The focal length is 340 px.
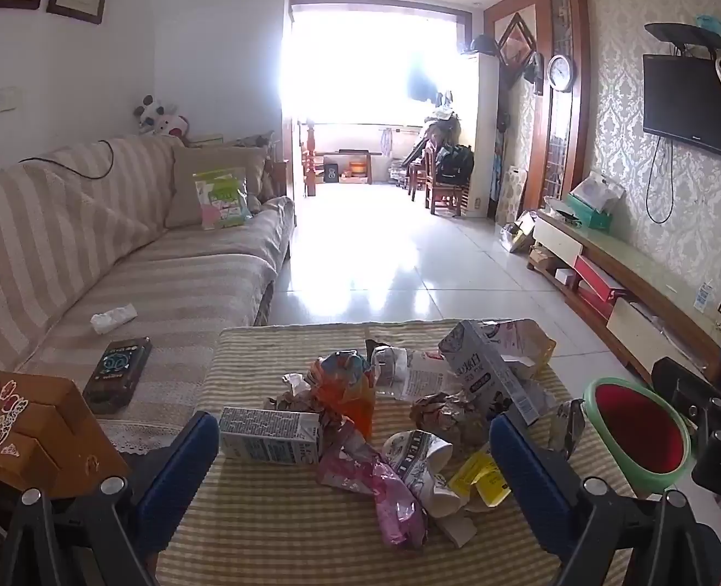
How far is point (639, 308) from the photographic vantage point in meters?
1.08

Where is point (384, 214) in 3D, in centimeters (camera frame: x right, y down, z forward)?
(21.6, -71.7, 300.6)

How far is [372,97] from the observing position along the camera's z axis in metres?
3.77

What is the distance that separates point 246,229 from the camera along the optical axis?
1274 mm

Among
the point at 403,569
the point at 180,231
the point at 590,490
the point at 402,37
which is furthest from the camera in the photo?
the point at 402,37

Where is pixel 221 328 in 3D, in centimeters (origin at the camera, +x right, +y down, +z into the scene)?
(-28.9, 6.9, 65.8)

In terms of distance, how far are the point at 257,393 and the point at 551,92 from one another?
270.8 centimetres

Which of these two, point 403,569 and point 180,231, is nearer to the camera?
point 403,569

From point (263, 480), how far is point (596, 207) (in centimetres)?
209.8

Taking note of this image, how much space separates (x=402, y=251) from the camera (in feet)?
7.12

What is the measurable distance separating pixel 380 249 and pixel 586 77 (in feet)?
6.30

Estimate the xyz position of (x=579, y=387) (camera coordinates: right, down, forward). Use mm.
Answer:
(839, 339, 1055)

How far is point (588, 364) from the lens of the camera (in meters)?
1.17

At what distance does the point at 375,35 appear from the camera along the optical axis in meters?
3.16

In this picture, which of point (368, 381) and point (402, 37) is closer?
point (368, 381)

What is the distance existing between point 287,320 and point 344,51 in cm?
359.3

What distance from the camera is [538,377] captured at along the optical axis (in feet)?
1.50

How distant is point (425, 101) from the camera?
3491 millimetres

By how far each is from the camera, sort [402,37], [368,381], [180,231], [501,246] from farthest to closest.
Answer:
[402,37] → [501,246] → [180,231] → [368,381]

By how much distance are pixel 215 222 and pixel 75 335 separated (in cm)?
80.4

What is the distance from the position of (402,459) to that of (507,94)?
11.062 ft

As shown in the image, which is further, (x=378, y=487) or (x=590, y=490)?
(x=378, y=487)

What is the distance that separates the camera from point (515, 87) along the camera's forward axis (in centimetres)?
244.2
